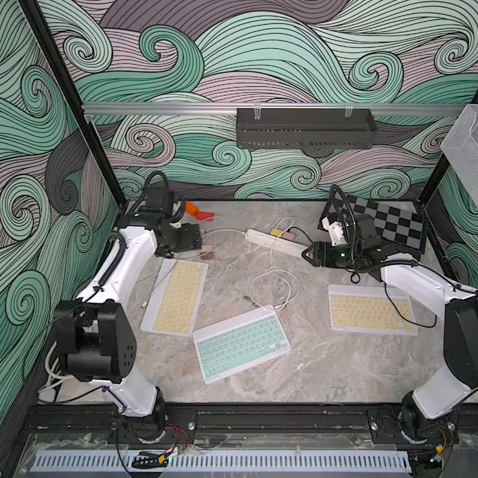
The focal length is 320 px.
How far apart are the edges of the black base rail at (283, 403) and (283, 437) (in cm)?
6.8
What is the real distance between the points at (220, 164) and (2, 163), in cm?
63.5
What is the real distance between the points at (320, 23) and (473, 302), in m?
0.735
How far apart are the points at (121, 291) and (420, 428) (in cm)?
65.1
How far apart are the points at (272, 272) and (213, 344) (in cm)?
28.7
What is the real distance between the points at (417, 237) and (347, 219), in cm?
47.0
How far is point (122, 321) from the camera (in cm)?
46.3
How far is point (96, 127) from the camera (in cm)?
104.8
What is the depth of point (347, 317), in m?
0.926
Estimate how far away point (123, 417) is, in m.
0.640
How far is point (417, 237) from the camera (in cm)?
107.8
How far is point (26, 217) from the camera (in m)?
0.770
